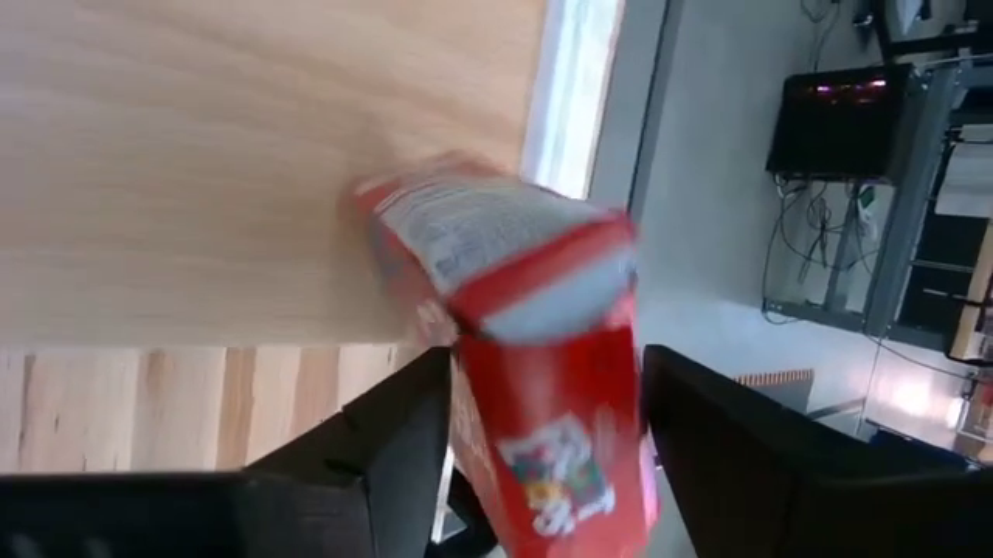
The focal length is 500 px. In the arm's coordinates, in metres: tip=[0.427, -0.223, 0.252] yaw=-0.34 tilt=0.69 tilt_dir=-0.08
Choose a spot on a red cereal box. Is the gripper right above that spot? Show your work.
Red cereal box: pixel (528, 341)
Spot straight below the gripper: (554, 364)
Gap right in the image ≈ -0.013 m
Gap up in the image ≈ 0.009 m
Image right, in the arm's axes = (cos(yaw), sin(yaw)) = (cos(-0.34), sin(-0.34)) = (0.943, -0.333)
Image up, in the arm's axes = (-sin(yaw), cos(yaw)) = (0.333, 0.943)
Move = gap right · image right + gap up · image up = -0.013 · (0.943, -0.333) + 0.009 · (0.333, 0.943) = (-0.009, 0.013) m
Target = tip + move = (0.427, -0.223) + (-0.009, 0.013) = (0.418, -0.210) m
Length of the move = √((-0.009)² + 0.013²) = 0.016 m
Lined up (within 0.02 m)? 0.016 < 0.02, so yes
